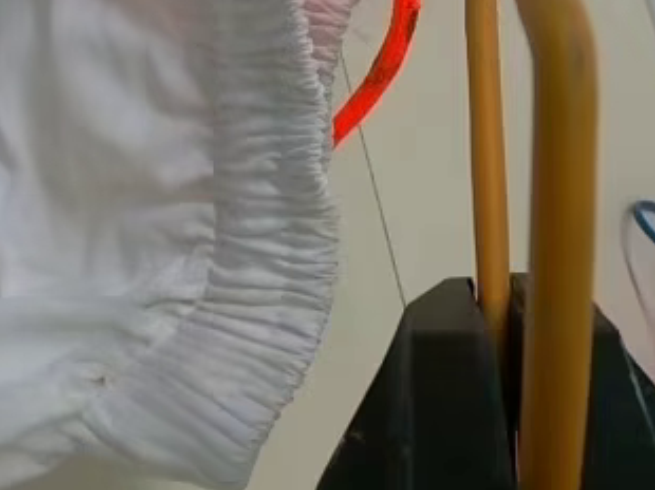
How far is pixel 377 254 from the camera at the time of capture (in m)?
0.305

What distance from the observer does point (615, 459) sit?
0.062 meters

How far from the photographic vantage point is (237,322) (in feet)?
0.337

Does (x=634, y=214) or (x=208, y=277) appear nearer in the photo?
(x=208, y=277)

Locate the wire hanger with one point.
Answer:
[565,123]

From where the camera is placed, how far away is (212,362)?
0.101 meters

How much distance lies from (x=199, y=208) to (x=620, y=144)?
46.8 centimetres

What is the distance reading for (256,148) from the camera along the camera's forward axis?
0.102 metres

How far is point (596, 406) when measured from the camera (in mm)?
66

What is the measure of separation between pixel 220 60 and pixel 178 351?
0.036m

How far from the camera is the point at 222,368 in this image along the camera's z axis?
0.329 ft

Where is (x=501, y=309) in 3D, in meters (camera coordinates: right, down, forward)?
(0.017, 0.006, 0.079)

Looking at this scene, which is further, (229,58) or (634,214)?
(634,214)

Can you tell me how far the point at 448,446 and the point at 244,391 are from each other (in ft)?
0.134

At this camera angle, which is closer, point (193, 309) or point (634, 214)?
point (193, 309)

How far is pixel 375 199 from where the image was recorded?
0.316 meters

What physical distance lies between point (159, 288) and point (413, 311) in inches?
1.92

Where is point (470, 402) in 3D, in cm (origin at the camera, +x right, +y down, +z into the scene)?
(1.2, 1.3, 6.6)
